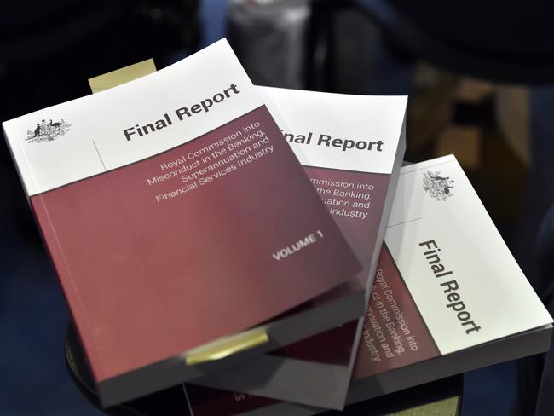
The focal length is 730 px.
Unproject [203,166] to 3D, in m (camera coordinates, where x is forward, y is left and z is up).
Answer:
(0.62, 0.06, 0.04)

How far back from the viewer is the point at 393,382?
0.62 meters

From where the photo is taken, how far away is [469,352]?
609 mm

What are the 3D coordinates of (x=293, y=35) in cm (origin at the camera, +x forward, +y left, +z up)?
(161, -4, 38)

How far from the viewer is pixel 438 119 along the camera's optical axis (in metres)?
1.62

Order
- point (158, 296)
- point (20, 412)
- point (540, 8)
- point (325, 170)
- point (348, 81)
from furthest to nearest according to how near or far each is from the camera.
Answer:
point (348, 81), point (20, 412), point (540, 8), point (325, 170), point (158, 296)

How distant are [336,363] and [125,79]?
335mm

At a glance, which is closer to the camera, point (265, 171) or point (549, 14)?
point (265, 171)

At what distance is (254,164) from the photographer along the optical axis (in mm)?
621

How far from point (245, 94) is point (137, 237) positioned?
0.17 meters

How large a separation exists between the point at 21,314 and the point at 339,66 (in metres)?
0.88

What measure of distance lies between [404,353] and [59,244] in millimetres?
296

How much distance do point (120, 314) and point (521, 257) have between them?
42.0 inches

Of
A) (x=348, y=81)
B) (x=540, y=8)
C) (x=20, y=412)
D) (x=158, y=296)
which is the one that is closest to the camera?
(x=158, y=296)

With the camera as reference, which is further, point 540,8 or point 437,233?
point 540,8

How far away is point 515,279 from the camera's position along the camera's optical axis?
25.9 inches

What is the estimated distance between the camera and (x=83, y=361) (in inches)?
26.8

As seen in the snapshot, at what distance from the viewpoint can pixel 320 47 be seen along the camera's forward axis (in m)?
1.68

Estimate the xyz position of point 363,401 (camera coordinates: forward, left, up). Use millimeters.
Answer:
(657, -78, -174)

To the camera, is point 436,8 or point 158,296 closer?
point 158,296

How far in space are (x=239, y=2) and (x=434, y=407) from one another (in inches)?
45.8

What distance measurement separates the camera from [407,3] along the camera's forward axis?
3.66ft

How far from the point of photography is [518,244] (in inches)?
58.0
